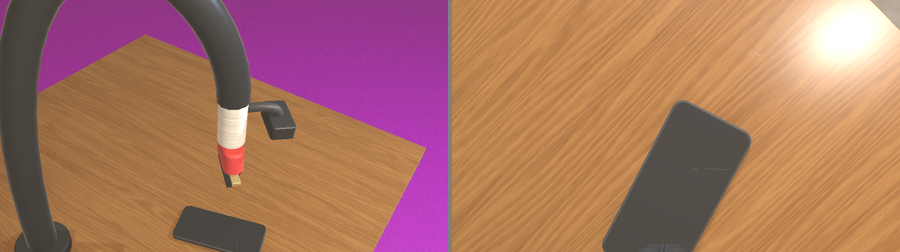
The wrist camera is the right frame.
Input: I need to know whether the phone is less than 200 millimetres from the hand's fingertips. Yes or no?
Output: Yes
